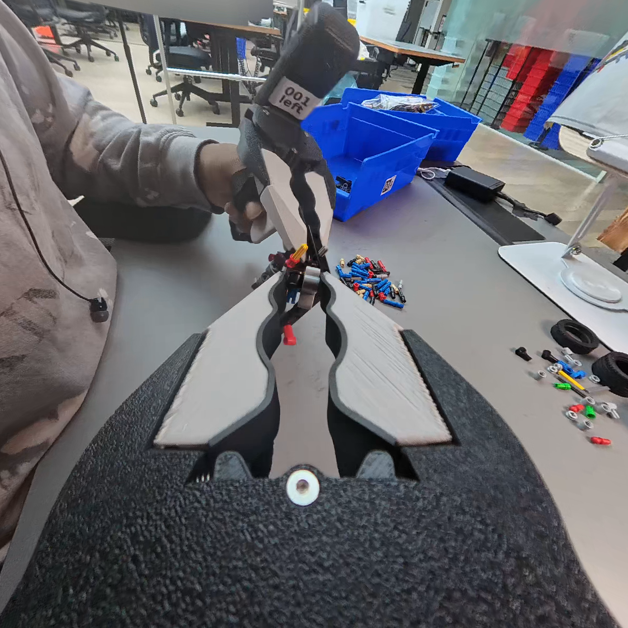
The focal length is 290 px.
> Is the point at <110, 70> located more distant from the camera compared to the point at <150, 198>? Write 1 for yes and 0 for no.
1
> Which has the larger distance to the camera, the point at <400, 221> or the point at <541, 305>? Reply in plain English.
Between the point at <541, 305> and the point at <400, 221>, the one that lies farther from the camera is the point at <400, 221>.
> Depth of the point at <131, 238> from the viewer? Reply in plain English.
The point at <131, 238> appears at a camera distance of 35.5 centimetres.
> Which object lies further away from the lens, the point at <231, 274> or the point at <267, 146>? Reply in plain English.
Checking the point at <231, 274> against the point at <267, 146>, the farther from the camera turns out to be the point at <231, 274>.
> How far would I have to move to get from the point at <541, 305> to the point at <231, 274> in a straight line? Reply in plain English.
The point at <231, 274> lies at a distance from the point at <541, 305> of about 40.4 centimetres.
